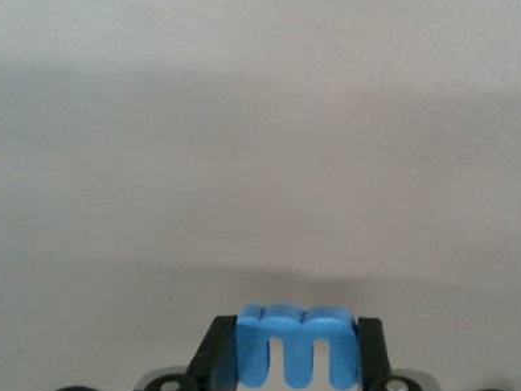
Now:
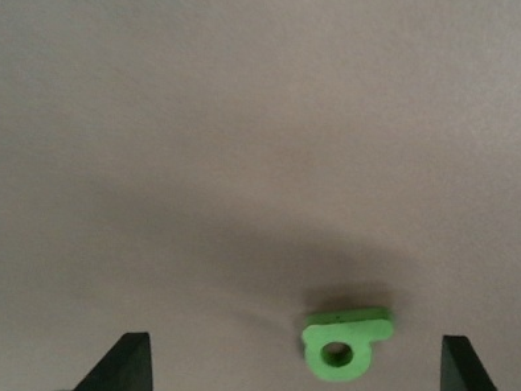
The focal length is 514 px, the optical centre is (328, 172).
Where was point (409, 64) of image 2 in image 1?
[460, 193]
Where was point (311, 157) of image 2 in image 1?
[403, 294]
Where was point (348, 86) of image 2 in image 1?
[415, 228]
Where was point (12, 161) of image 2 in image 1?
[161, 371]
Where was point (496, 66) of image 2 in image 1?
out of view
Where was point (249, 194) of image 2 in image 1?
hidden
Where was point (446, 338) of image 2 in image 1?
on the gripper
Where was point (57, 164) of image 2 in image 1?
hidden
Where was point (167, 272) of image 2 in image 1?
out of view
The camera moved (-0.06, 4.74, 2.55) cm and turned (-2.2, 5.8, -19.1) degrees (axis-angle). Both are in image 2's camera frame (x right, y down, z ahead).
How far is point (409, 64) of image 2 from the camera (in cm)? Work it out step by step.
Match in image 1: (460, 193)
Lens distortion: small
Without the rotation = (460, 193) rotated by (2.2, -5.8, 19.1) degrees = (396, 206)
Parallax in y = 206 - 64 = 142 px
Pixels from centre = 206 - 172 = 34 px
Depth = (focal length × move down - pixels from centre × move ahead) / parallax = (514 × 4.74 - 34 × 2.55) / 142 = (2436.36 - 86.7) / 142 = 2349.66 / 142 = 16.5 cm
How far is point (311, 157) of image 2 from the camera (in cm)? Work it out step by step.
Match in image 1: (403, 294)
Lens distortion: small
Without the rotation = (403, 294) rotated by (2.2, -5.8, 19.1) degrees = (311, 282)
Parallax in y = 282 - 157 = 125 px
Pixels from centre = 282 - 172 = 110 px
Depth = (focal length × move down - pixels from centre × move ahead) / parallax = (514 × 4.74 - 110 × 2.55) / 125 = (2436.36 - 280.5) / 125 = 2155.86 / 125 = 17.2 cm
